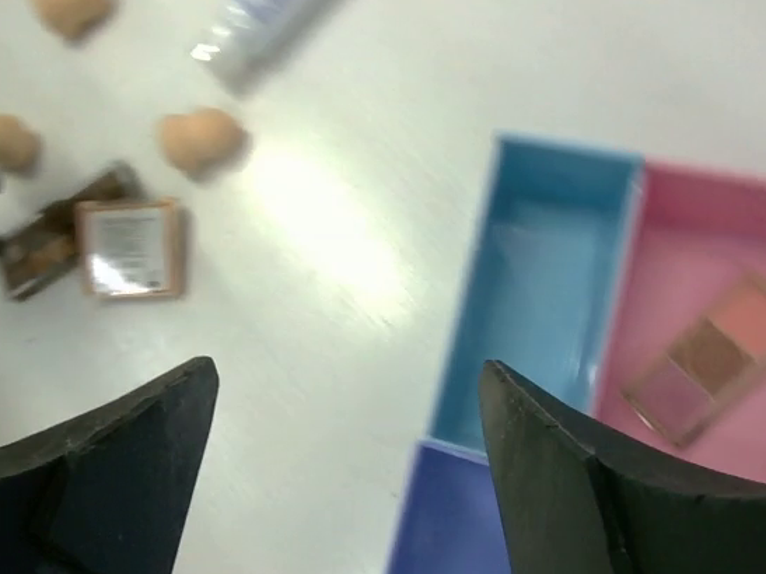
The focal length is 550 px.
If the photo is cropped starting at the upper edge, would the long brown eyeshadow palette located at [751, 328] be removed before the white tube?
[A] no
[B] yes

A

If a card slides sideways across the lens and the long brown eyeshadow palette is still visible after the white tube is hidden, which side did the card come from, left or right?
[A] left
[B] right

A

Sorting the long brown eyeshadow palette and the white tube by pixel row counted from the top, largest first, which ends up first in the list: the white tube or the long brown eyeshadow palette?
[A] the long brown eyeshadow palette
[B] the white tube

A

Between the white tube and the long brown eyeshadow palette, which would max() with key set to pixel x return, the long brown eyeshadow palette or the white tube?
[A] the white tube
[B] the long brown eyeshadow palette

B

